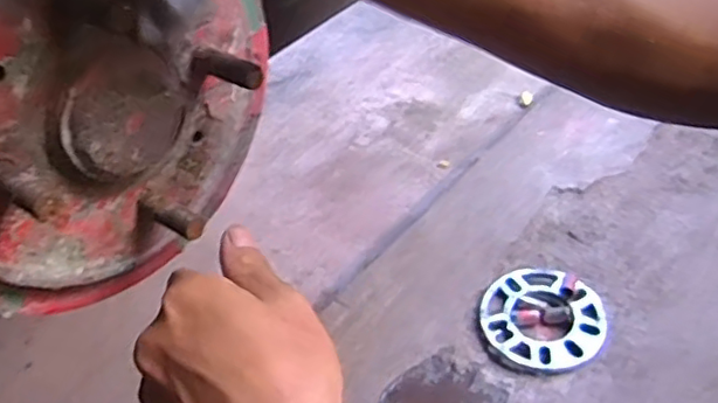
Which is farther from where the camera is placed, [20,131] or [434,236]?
[434,236]

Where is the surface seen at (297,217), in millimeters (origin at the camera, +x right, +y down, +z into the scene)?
(-106, 28, 1187)

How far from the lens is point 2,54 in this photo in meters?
0.24

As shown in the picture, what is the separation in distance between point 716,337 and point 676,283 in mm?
93

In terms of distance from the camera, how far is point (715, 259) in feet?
3.08

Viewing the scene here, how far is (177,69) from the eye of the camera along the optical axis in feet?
0.99

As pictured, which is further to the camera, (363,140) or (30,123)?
(363,140)

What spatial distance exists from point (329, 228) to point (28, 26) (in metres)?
0.93

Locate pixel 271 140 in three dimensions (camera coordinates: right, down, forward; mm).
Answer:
(-175, -122, 1373)

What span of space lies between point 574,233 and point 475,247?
0.15 meters

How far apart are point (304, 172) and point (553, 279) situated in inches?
21.46

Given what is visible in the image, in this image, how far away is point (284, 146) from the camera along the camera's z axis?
4.449 feet

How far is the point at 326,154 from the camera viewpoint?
4.331ft

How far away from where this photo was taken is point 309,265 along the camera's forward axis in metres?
1.10

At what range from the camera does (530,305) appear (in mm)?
891

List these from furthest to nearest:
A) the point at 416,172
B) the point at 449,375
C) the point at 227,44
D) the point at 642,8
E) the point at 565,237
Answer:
1. the point at 416,172
2. the point at 565,237
3. the point at 449,375
4. the point at 227,44
5. the point at 642,8

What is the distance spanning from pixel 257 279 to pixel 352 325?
63.0 cm

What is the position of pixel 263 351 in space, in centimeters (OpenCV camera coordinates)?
(-3.3, 5.3, 24.1)

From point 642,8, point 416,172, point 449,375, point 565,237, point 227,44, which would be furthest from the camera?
point 416,172

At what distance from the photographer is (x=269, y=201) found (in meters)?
1.22

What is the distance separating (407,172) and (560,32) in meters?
1.00

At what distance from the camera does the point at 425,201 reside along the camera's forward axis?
3.905 ft

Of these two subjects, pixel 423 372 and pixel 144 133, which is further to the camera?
pixel 423 372
